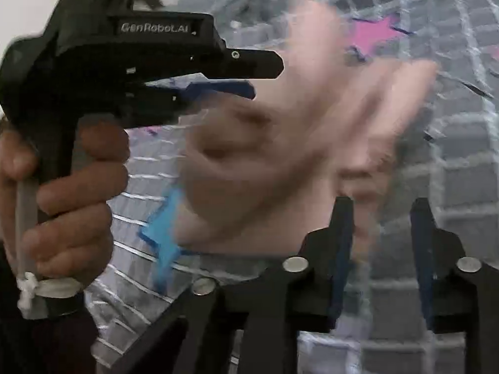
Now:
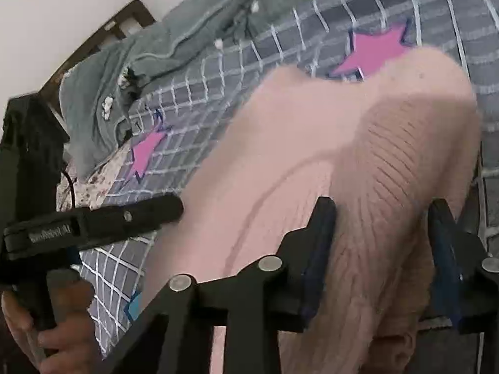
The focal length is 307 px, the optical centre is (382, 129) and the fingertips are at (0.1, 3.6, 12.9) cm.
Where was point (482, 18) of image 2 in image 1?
[453, 11]
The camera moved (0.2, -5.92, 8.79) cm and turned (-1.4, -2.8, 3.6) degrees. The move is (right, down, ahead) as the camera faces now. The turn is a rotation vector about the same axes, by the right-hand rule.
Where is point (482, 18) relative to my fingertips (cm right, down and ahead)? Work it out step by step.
In image 1: (453, 11)
Lens distortion: too large to triangulate
Depth ≈ 28.1 cm
Right of the camera ≈ 10.0 cm
Down from the camera ≈ -11.2 cm
From the fingertips = (right, down, depth) - fingertips = (10.0, -11.2, 28.1) - (0.1, 3.6, 12.9) = (9.9, -14.8, 15.2) cm
Would the fingertips close on that exact spot? no
